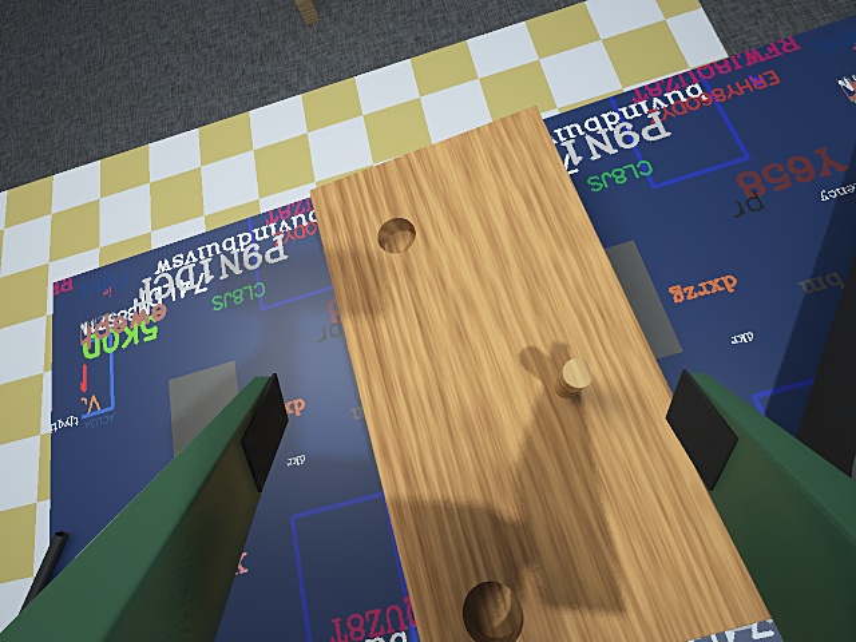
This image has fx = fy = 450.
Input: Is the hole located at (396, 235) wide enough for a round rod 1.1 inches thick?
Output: no
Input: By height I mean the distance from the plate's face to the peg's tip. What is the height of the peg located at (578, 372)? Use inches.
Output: 1.3
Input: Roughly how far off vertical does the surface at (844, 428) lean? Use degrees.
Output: 0
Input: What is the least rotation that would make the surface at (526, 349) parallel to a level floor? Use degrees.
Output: 0
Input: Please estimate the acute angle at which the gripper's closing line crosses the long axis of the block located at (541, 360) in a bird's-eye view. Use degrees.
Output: 74
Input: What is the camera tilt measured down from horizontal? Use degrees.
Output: 71
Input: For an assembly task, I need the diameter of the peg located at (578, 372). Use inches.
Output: 0.4
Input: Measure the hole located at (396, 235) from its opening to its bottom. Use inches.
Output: 0.5
